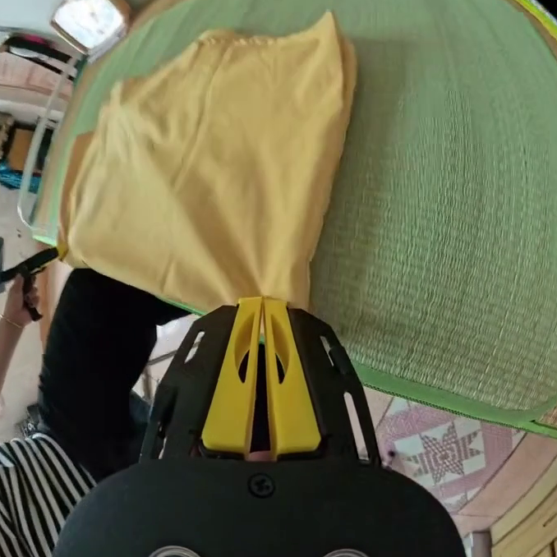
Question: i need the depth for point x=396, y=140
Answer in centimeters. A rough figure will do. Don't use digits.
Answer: Seventeen centimetres.

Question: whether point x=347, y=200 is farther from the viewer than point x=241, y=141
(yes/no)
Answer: No.

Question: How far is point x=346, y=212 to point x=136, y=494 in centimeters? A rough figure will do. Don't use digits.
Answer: Twenty-one centimetres.

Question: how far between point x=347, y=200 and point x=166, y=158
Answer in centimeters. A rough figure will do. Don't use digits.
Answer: Twenty-two centimetres.

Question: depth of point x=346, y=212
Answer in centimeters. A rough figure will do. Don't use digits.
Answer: Nineteen centimetres.

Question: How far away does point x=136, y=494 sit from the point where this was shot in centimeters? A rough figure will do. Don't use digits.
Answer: Three centimetres.

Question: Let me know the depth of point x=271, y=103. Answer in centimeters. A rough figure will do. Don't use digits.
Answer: Twenty centimetres.

